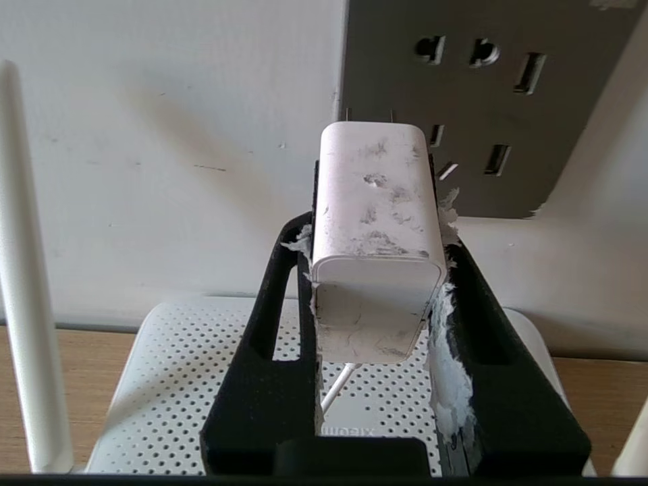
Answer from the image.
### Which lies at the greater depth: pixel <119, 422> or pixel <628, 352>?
Farther: pixel <628, 352>

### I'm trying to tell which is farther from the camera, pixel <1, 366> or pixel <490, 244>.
Pixel <1, 366>, it's more distant.

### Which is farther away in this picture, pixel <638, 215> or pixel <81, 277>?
Pixel <81, 277>, it's more distant.

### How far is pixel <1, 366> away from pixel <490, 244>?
It comes to 271 mm.

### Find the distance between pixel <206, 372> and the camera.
I'd estimate 199 mm.

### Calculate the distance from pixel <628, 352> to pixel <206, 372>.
Close to 234 mm.

